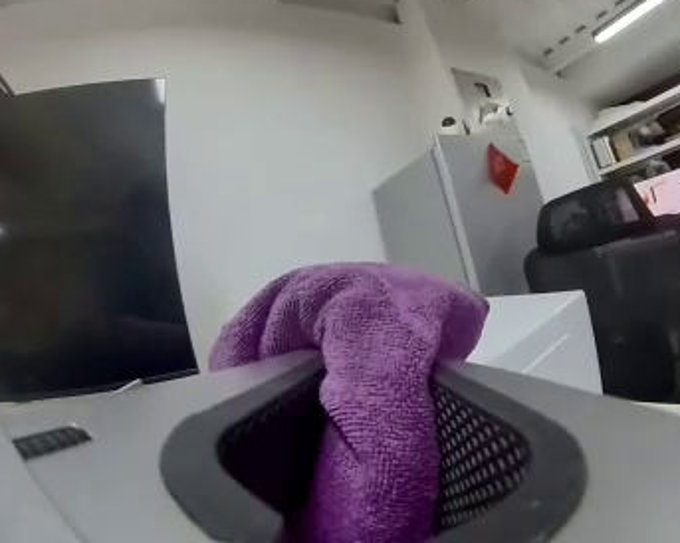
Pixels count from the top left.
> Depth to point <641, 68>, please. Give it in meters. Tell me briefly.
Approximately 1.84 metres.
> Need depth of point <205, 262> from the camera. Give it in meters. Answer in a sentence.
I'd estimate 1.12 metres.
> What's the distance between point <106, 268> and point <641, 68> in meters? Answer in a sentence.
The distance is about 4.62 metres.
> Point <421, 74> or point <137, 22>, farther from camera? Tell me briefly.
Point <421, 74>, by depth.
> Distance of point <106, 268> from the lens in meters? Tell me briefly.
Roughly 0.57 metres from the viewpoint.
